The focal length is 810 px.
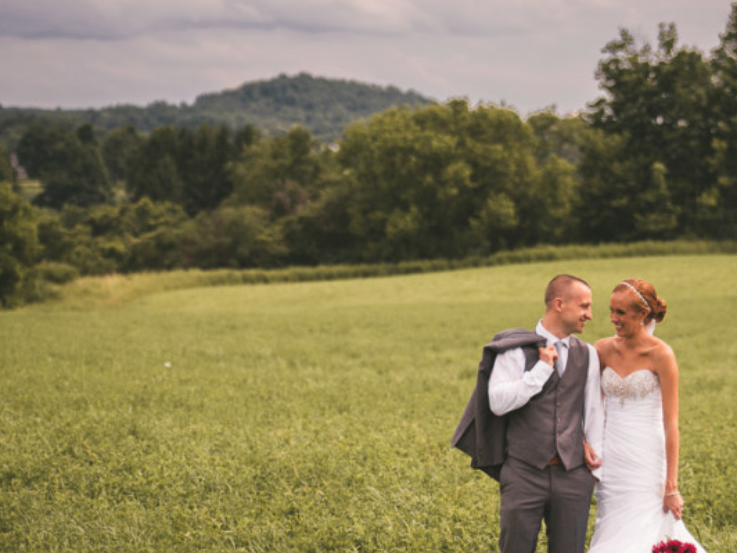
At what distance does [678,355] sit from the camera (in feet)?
78.0

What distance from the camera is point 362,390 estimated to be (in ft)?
59.8

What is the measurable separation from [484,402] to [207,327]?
25253mm

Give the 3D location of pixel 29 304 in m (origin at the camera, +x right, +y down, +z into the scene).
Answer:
(-22.74, 1.79, 56.02)

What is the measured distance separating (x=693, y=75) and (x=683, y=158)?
7976 millimetres

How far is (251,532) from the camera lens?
9.25 metres

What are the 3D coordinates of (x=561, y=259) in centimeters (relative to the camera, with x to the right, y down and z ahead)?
(1527, -133, 6336)

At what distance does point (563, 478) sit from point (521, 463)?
358 millimetres

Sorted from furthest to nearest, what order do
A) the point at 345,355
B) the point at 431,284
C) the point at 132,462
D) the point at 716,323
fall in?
1. the point at 431,284
2. the point at 716,323
3. the point at 345,355
4. the point at 132,462

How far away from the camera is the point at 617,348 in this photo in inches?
266

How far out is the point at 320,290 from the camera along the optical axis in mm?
52499

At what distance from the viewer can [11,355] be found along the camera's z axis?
20905mm

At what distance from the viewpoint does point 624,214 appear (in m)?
72.8

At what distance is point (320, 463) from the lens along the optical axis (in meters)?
12.1

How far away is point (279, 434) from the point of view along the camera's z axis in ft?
45.4

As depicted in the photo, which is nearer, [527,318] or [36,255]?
[527,318]

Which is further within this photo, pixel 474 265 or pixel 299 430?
pixel 474 265

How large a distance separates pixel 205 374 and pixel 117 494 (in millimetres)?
8690

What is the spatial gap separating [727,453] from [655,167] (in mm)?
61763

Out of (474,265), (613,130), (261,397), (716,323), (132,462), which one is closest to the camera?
(132,462)

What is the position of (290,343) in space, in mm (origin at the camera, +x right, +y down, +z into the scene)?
(-2451, 2081, 26048)

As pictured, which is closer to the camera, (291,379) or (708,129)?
(291,379)

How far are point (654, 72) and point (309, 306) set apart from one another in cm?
4866
